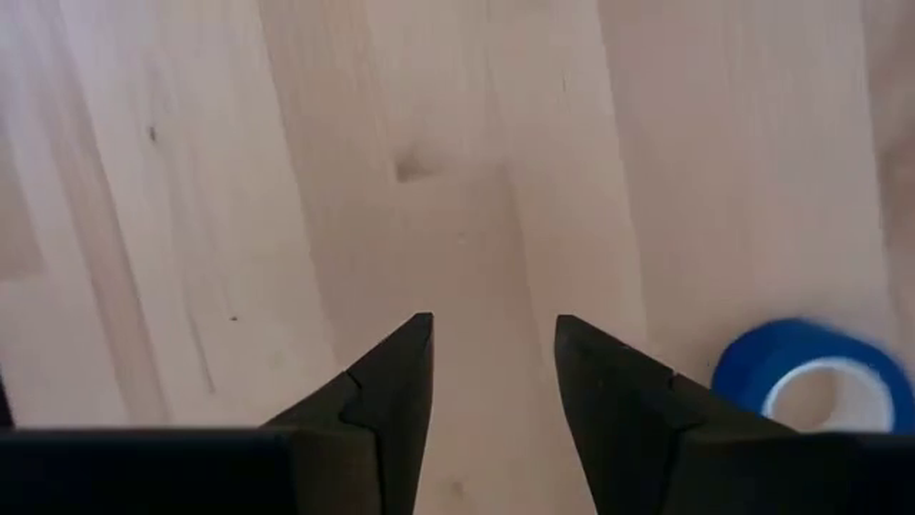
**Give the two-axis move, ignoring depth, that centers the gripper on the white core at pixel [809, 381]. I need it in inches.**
The lateral and vertical move bringing the gripper in line with the white core at pixel [809, 381] is 5.3 inches right and 2.3 inches down.

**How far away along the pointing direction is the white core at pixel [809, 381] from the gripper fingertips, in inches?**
Along where the gripper points, the separation between its tips and the white core at pixel [809, 381] is 2.5 inches.

